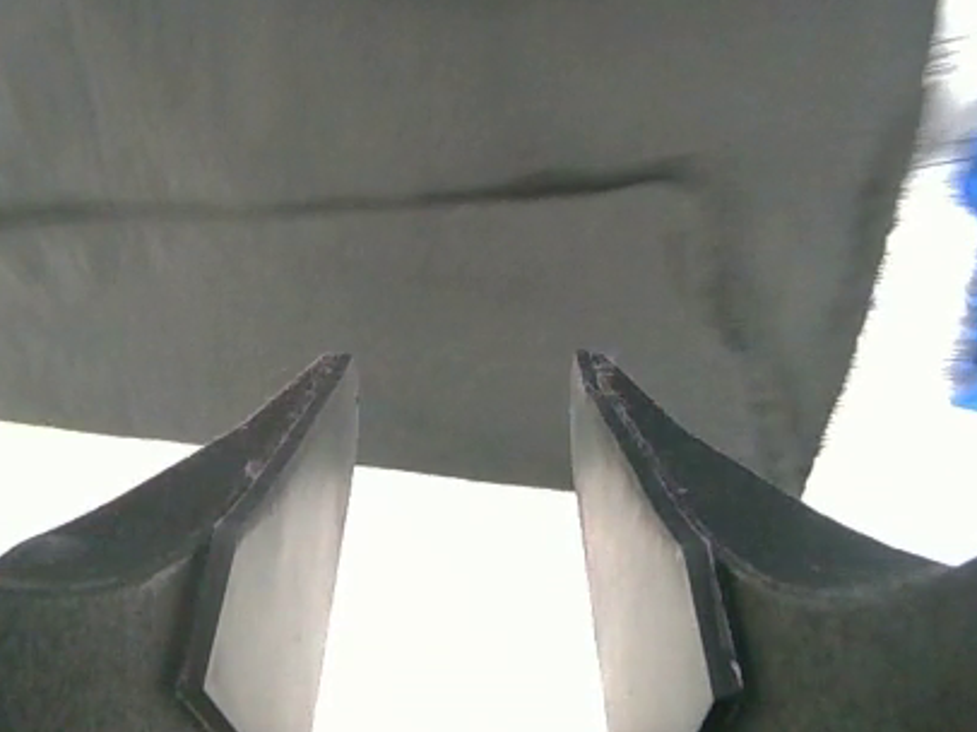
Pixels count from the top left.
**Question:** Estimate how much forward motion is left before the fingertips draw even with the black cloth at (184, 30). Roughly is fine.
**Answer:** 134 mm

**Question:** Need the left-right offset of the black cloth at (184, 30) wrt the fingertips. Roughly is fine.
**Answer:** 78 mm to the left

